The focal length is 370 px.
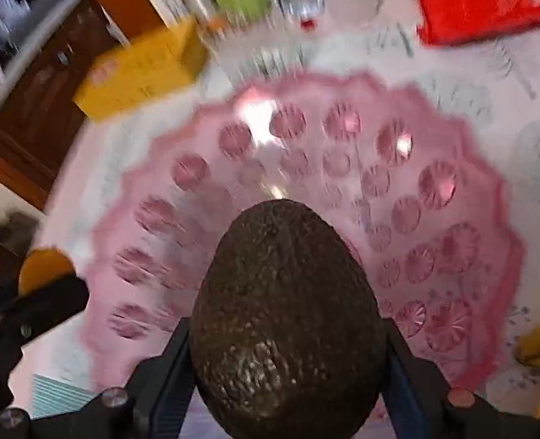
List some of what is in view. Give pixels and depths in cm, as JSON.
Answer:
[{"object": "avocado", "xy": [287, 335], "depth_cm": 9.0}]

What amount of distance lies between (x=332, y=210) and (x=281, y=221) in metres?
0.153

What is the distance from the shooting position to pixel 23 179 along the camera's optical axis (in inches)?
39.13

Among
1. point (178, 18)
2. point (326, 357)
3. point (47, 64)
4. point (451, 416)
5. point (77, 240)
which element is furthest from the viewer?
point (47, 64)

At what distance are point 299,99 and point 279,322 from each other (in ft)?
0.660

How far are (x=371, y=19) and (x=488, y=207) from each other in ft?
1.013

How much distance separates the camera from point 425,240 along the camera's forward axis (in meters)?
0.203

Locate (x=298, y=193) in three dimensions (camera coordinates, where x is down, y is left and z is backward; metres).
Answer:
(-0.019, -0.021, -0.275)

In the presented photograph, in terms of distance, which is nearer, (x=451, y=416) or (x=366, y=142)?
(x=451, y=416)

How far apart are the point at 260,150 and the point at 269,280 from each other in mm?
192

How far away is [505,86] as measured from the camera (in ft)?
0.867

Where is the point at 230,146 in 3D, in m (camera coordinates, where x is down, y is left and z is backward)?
(-0.056, 0.031, -0.284)

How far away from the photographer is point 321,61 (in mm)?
363

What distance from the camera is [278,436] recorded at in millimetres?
85

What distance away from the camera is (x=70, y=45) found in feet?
4.072

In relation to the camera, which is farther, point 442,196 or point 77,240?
point 77,240

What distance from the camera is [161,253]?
0.904ft

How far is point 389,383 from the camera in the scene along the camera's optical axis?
9.4cm
